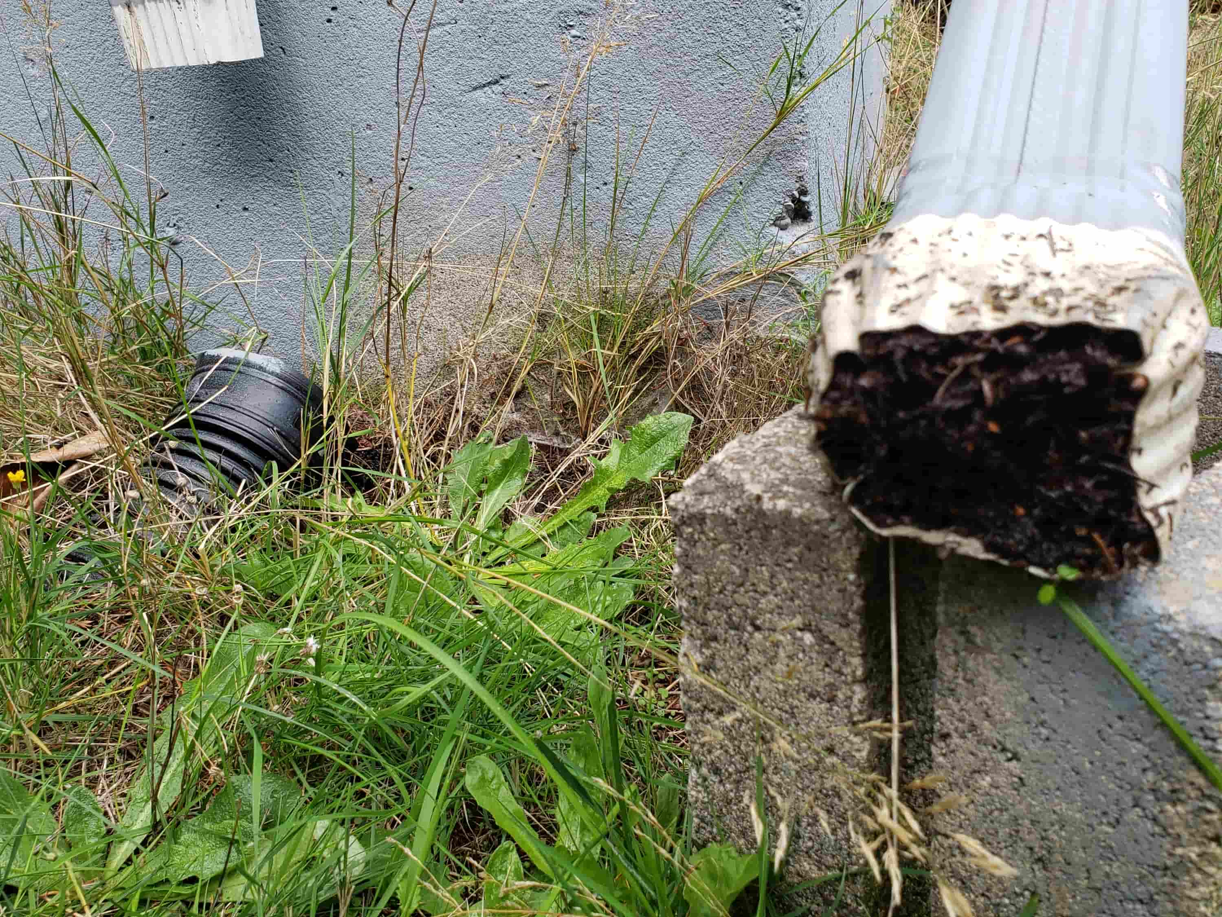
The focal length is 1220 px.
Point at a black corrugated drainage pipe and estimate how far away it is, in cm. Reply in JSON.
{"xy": [229, 433], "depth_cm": 88.7}
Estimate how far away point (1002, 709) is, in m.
0.449
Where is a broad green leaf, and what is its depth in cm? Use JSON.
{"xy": [187, 735], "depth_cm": 61.0}
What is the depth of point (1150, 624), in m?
0.409
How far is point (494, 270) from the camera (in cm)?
97.4
